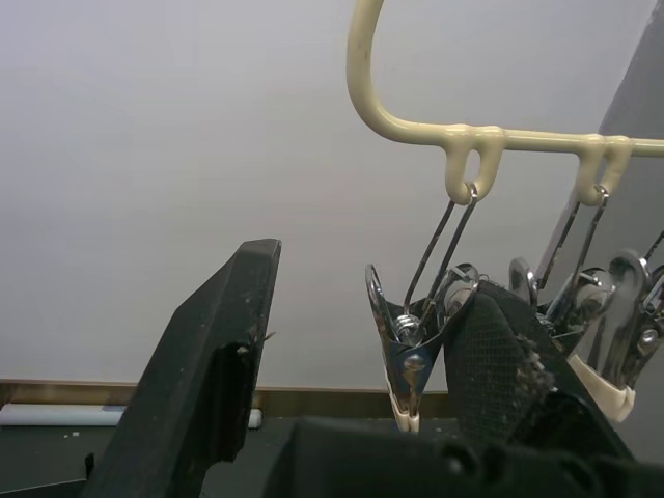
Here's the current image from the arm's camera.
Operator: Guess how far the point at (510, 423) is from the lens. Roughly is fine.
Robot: 7 centimeters
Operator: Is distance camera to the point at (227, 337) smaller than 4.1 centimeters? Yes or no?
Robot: no
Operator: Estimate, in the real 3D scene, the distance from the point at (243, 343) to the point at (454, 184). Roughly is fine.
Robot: 10 centimeters
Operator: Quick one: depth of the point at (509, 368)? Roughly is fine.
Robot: 7 centimeters
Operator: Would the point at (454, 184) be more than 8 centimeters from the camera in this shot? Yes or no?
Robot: yes
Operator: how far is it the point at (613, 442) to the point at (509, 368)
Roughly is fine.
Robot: 2 centimeters
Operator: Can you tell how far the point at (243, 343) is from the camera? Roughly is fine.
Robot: 6 centimeters
